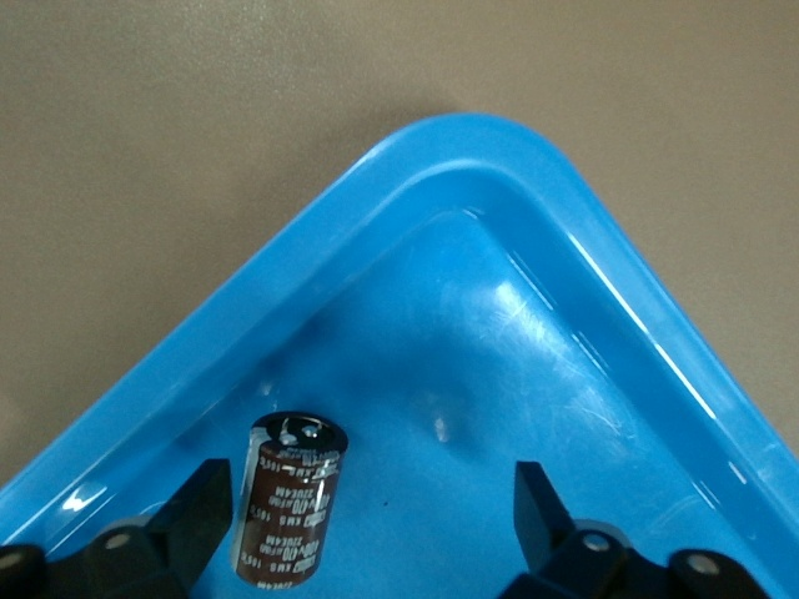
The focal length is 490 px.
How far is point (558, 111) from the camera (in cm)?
14.8
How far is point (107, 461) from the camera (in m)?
0.14
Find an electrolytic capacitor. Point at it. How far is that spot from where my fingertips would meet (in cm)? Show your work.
Where the fingertips would meet: at (373, 487), depth ≈ 16.4 cm
Electrolytic capacitor: at (289, 499), depth ≈ 14.0 cm
Ahead = object depth − fingertip depth = 14.0 − 16.4 = -2.4 cm
Right of the fingertips ≈ -2.3 cm
Down from the fingertips ≈ -0.6 cm
Distance = √(ahead² + right² + down²) = √((-2.4)² + (-2.3)² + (-0.6)²) = 3.4 cm
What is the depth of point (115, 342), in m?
0.16
